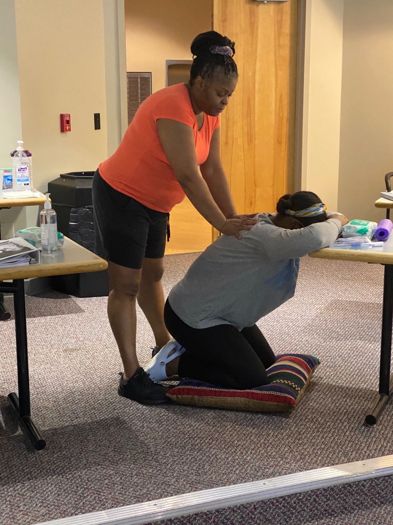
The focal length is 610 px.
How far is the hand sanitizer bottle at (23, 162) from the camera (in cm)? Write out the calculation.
Edge pixels: (19, 140), (23, 190)
True size ≈ 30.7 cm
Size in pixels = √((23 - 19)² + (190 - 140)²) = 50 px
Depth = focal length · true size / size in pixels = 610 · 30.7 / 50 = 374.5 cm
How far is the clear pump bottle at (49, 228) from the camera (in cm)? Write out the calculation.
Edge pixels: (47, 193), (50, 255)
True size ≈ 21.6 cm
Size in pixels = √((50 - 47)² + (255 - 193)²) = 62 px
Depth = focal length · true size / size in pixels = 610 · 21.6 / 62 = 212.5 cm
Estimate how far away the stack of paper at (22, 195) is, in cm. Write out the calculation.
Edge pixels: (1, 195), (42, 194)
True size ≈ 23.8 cm
Size in pixels = √((42 - 1)² + (195 - 194)²) = 41 px
Depth = focal length · true size / size in pixels = 610 · 23.8 / 41 = 354.1 cm
